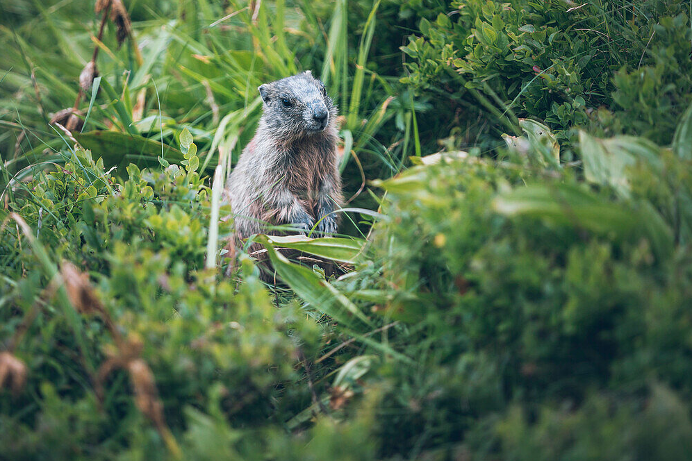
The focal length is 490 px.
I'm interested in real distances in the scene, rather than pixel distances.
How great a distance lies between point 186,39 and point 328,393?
3.37 m

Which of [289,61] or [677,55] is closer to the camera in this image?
[677,55]

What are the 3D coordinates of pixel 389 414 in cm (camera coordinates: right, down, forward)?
(16, 70, 189)

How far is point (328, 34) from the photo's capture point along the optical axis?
4366 millimetres

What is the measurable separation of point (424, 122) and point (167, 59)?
2.34 meters

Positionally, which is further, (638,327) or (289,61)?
(289,61)

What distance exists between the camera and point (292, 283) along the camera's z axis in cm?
255

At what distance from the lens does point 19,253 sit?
8.16 feet

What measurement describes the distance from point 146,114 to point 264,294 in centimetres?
302

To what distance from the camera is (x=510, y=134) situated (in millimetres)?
3390

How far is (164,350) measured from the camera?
1696 mm

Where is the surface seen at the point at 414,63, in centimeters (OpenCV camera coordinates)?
(50, -122, 359)

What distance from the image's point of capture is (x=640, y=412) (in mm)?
1528

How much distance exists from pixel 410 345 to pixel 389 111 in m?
2.30

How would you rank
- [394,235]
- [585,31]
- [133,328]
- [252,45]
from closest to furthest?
[133,328]
[394,235]
[585,31]
[252,45]

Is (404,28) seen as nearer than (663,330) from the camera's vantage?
No

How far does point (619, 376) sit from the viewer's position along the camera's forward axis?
1.59 meters

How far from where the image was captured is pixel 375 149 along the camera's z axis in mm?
3945

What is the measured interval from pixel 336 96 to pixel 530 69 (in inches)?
61.7

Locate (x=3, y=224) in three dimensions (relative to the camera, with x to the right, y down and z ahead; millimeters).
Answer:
(-1660, -29, 2376)

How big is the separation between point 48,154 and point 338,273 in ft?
8.20

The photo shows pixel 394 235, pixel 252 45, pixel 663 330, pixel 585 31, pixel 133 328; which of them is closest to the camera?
pixel 663 330

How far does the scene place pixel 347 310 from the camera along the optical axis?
235 centimetres
